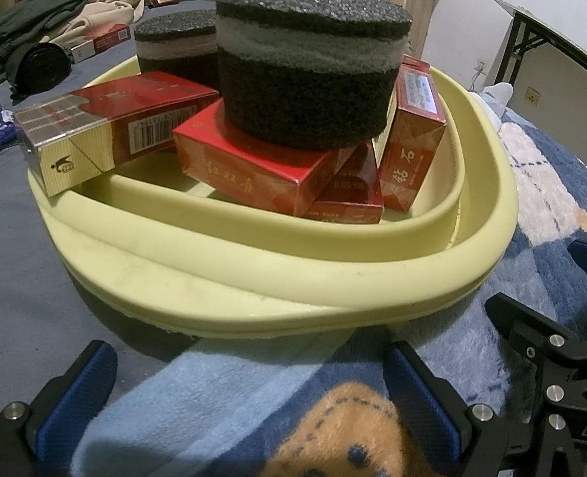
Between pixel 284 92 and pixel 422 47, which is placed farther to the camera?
pixel 422 47

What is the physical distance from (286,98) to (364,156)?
0.177ft

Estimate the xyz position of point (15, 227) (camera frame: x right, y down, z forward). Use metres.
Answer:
(-0.158, -0.009, 0.128)

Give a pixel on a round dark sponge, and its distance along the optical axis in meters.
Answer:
(310, 65), 0.074 meters

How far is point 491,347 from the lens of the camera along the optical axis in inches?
4.85

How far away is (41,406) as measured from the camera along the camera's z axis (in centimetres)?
5.4

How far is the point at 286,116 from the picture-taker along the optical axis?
8.7 centimetres

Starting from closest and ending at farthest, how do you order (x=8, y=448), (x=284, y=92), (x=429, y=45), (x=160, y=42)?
(x=8, y=448), (x=284, y=92), (x=160, y=42), (x=429, y=45)

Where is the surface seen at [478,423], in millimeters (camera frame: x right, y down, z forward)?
(58, 52, 69)

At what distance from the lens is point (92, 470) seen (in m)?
0.059

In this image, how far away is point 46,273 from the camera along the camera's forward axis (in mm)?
117

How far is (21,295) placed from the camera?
0.107m

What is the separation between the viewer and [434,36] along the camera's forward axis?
1527 mm

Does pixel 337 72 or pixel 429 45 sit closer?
pixel 337 72

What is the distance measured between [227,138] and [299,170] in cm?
2.7

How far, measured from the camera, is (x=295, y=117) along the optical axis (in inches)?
3.42

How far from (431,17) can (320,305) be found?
215.4 centimetres

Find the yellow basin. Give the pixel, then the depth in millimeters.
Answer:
[262,276], 77 millimeters

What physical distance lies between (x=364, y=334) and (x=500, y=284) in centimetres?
9.9
